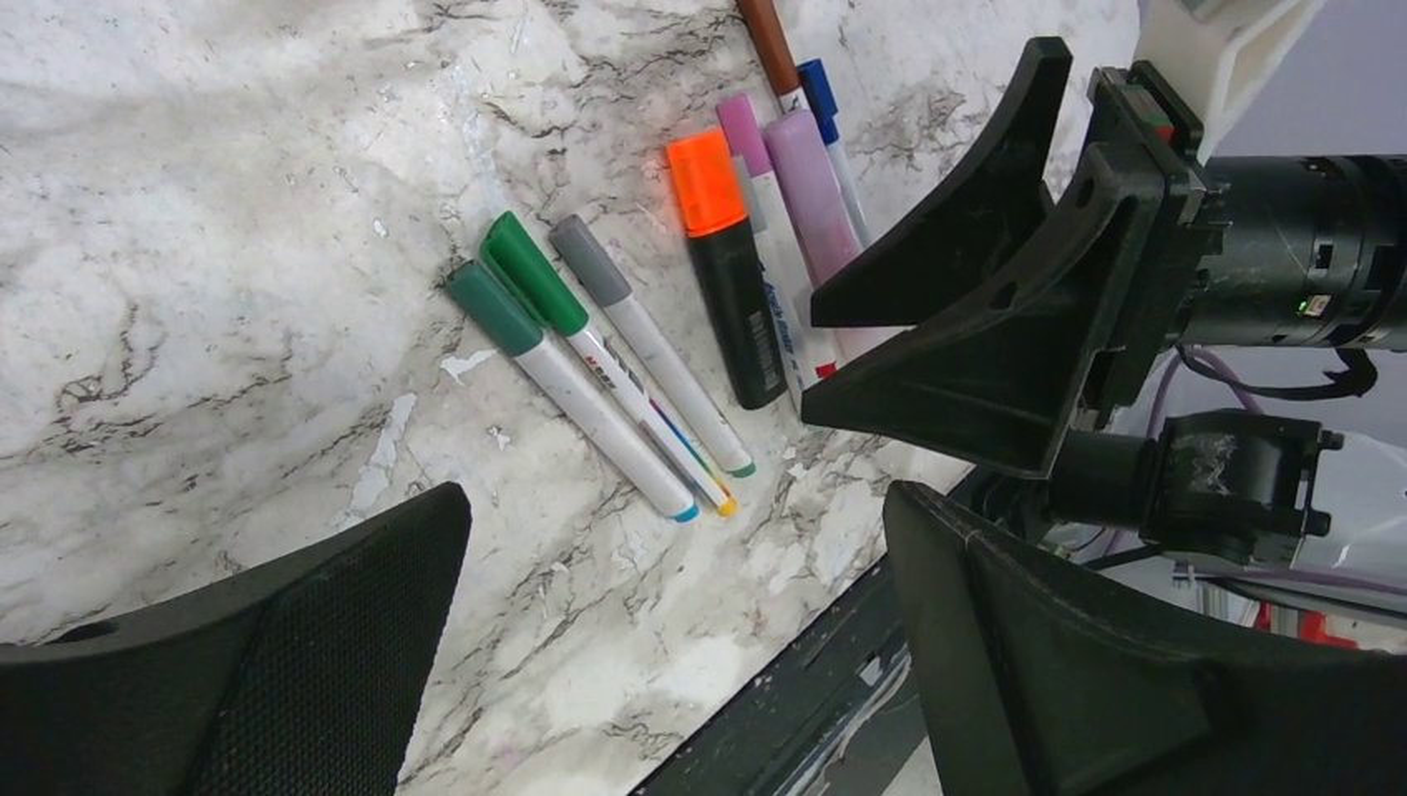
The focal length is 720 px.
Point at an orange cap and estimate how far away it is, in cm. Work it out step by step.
Location: (701, 166)
Opposite edges: (692, 136), (719, 229)
Apparent size = √((719 - 692)² + (229 - 136)²) = 97 px
True size ≈ 3.3 cm
Depth = focal length · true size / apparent size = 720 · 3.3 / 97 = 24.5 cm
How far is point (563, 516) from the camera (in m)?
0.244
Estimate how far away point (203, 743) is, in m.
0.070
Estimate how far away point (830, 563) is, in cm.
34.6
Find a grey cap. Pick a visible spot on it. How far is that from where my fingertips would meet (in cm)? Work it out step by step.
Where the fingertips would meet: at (675, 496), depth ≈ 14.9 cm
Grey cap: at (573, 241), depth ≈ 22.9 cm
Ahead = object depth - fingertip depth = 22.9 - 14.9 = 8.0 cm
Right of the fingertips ≈ -3.7 cm
Down from the fingertips ≈ -7.2 cm
Distance = √(ahead² + right² + down²) = √(8.0² + (-3.7)² + (-7.2)²) = 11.4 cm
